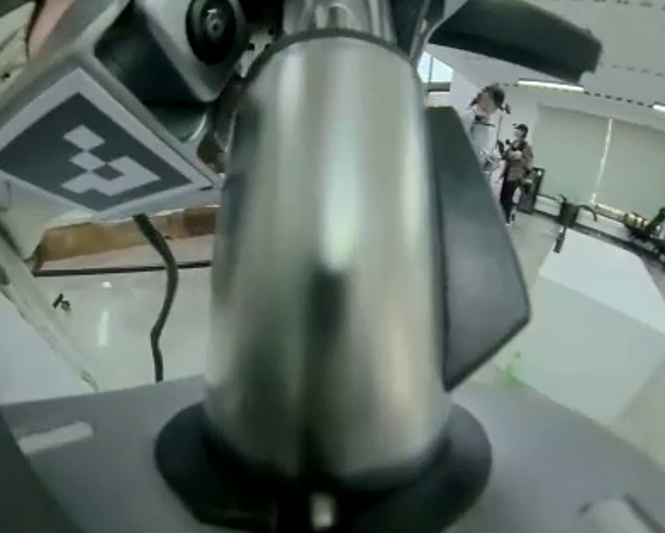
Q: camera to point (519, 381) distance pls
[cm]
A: 114.4 centimeters
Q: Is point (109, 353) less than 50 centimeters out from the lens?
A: No
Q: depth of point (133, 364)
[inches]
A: 39.4 inches
